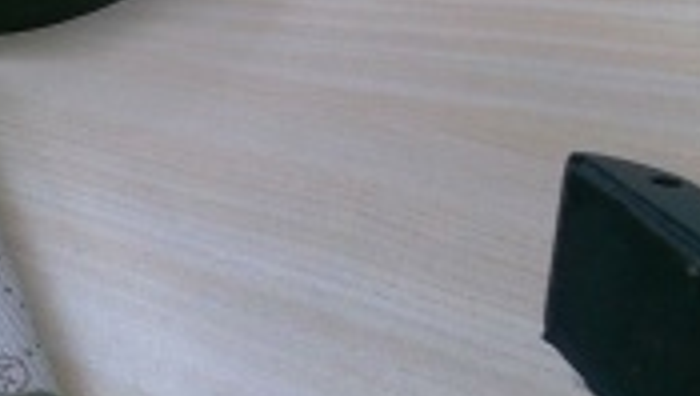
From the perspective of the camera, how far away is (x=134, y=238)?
188 mm

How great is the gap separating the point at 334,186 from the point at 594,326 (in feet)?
0.319

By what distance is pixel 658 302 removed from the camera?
8.5 centimetres

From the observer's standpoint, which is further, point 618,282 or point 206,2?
point 206,2

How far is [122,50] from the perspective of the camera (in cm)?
21.9

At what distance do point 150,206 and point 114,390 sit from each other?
0.043 meters

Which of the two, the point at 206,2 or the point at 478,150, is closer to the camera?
the point at 478,150

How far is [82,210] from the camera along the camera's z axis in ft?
0.636

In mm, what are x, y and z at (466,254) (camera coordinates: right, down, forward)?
(21, 10, 175)

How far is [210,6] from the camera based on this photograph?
0.223m

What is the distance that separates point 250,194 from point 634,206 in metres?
0.112

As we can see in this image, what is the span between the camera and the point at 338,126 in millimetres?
195

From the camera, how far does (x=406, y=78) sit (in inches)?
7.88

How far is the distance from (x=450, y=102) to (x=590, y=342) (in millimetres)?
103

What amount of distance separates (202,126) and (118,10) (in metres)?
0.051

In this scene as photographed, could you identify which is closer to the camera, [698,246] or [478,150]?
[698,246]

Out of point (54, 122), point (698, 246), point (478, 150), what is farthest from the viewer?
point (54, 122)

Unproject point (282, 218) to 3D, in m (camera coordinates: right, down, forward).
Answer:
(-0.015, 0.004, 0.185)

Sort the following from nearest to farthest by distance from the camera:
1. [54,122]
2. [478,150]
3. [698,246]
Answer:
[698,246], [478,150], [54,122]

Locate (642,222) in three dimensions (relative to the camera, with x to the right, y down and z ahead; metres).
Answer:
(0.026, 0.002, 0.086)

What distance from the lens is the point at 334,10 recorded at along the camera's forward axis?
0.215 m

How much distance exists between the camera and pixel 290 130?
197mm

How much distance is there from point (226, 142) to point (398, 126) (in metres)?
0.038
